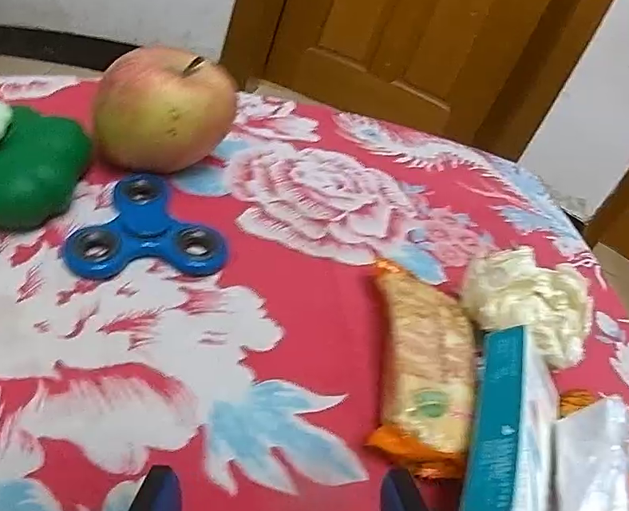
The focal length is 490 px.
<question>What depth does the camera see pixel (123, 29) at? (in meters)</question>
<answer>1.414 m</answer>
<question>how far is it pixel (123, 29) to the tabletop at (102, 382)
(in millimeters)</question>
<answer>1588 mm</answer>
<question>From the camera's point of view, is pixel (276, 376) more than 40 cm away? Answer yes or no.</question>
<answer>no</answer>
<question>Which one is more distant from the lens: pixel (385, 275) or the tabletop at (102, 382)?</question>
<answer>pixel (385, 275)</answer>
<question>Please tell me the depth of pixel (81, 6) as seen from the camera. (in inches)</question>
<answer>53.6 in</answer>
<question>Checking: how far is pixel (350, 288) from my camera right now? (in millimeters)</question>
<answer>234 mm</answer>
